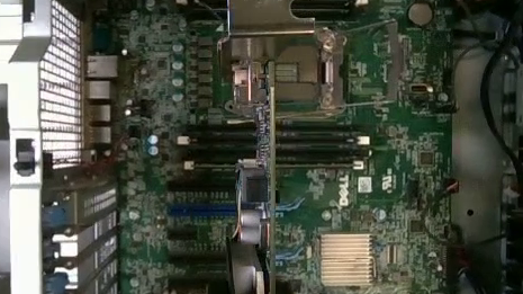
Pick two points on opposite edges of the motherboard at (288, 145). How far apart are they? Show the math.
Real size ≈ 29.2 cm
Endpoints: (103, 147), (450, 144)
Size in pixels = √((450 − 103)² + (147 − 144)²) = 347 px
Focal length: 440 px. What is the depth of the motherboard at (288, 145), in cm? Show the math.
Depth = focal length × real size ÷ size in pixels = 440 × 29.2 ÷ 347 = 37.0 cm
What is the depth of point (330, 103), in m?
0.367
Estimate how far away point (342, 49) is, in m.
0.366
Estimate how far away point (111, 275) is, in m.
0.359
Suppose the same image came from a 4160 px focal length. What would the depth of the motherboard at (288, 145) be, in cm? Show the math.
Depth = focal length × real size ÷ size in pixels = 4160 × 29.2 ÷ 347 = 350.1 cm
